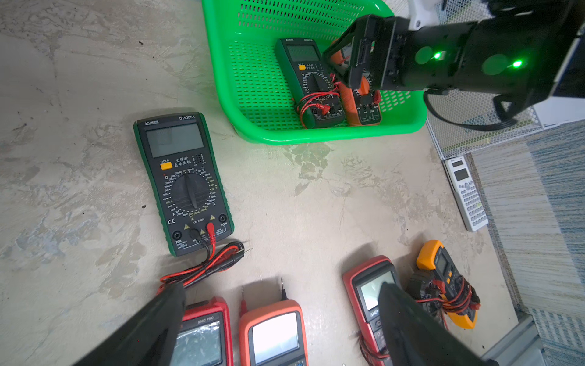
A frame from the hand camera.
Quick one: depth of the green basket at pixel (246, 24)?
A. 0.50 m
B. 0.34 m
B
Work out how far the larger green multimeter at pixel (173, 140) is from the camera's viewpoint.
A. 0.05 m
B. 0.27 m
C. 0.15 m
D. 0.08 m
B
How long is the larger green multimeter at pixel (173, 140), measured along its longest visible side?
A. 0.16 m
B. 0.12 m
A
